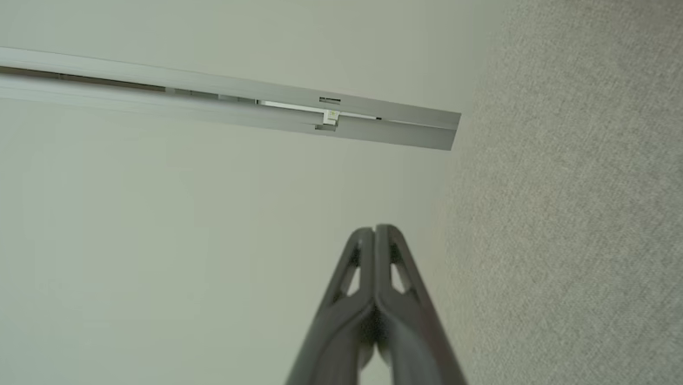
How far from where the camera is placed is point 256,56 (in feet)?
2.251

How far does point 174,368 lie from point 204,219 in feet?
1.533

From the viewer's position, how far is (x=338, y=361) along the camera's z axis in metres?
0.070

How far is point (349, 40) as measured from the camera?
673mm

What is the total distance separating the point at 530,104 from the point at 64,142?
0.764 metres

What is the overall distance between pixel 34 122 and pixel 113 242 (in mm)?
260

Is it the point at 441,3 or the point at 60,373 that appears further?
the point at 60,373

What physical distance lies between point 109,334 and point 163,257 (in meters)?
0.280

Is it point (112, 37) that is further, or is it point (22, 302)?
point (22, 302)

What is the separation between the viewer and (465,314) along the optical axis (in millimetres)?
320

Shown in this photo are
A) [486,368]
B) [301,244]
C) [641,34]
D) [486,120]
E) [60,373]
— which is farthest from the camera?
[60,373]

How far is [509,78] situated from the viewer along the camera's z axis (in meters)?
0.303

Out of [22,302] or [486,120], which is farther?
[22,302]

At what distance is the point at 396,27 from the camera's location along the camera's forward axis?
2.177 feet

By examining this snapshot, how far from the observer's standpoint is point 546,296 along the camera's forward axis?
0.736 ft

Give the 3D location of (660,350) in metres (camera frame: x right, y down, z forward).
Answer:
(0.122, 0.060, 0.154)

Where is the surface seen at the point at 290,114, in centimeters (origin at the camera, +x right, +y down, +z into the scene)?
(-8.7, -13.3, 73.8)

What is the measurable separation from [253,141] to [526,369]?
616mm

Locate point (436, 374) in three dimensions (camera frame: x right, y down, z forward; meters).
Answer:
(0.015, 0.028, 0.065)

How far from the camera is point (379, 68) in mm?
698

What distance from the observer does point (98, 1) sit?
2.106 feet

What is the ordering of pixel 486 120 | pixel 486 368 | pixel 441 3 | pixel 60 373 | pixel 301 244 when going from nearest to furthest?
pixel 486 368 < pixel 486 120 < pixel 441 3 < pixel 301 244 < pixel 60 373

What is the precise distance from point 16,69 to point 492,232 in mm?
766
